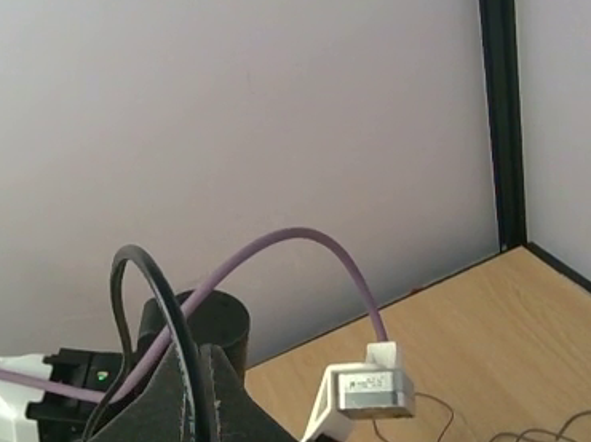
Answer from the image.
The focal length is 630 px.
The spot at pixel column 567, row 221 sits 891 millimetres from the camera.
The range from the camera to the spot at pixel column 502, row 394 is 760 millimetres.
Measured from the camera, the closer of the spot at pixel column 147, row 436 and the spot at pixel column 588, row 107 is the spot at pixel column 147, row 436.
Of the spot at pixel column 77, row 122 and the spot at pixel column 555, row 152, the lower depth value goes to the spot at pixel column 77, row 122.
